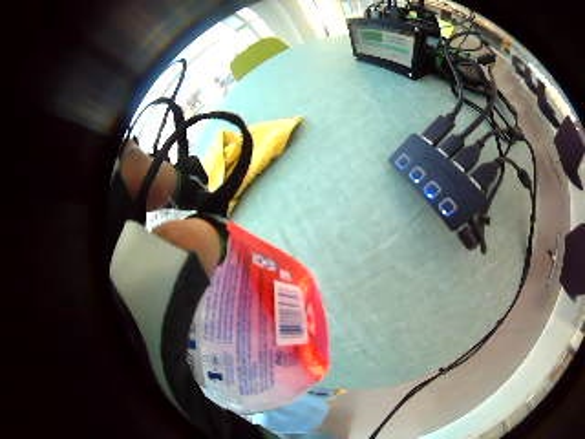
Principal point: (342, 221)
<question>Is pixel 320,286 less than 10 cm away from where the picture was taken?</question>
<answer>No.</answer>
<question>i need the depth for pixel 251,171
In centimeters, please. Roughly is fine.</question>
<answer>18 cm.</answer>
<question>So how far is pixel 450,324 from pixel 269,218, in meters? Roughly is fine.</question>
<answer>0.27 m.</answer>
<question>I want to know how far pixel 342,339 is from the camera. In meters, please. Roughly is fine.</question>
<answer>0.15 m.</answer>
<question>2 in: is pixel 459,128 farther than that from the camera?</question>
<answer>Yes.</answer>
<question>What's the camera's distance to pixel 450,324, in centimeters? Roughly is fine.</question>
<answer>12 cm.</answer>
